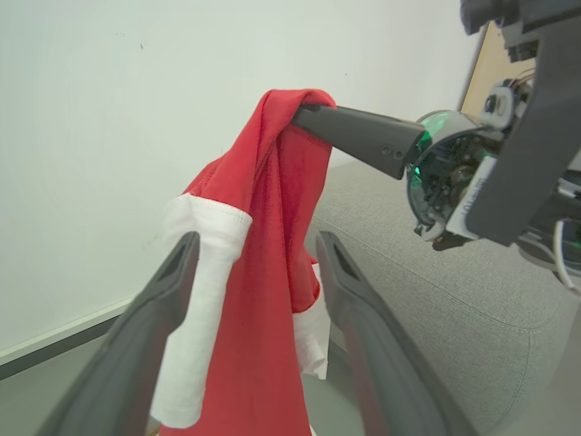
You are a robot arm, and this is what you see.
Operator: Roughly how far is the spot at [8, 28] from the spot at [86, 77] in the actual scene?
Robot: 11.0 cm.
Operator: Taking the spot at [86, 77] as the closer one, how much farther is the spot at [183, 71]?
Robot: 10.4 cm.
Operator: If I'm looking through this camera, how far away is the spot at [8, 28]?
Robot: 34.6 cm.
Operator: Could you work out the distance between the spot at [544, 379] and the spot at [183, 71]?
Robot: 74.7 cm.
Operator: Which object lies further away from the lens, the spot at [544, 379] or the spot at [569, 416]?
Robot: The spot at [569, 416].
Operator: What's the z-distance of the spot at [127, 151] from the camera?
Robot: 52.1 cm.
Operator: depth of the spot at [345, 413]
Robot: 56.9 cm.
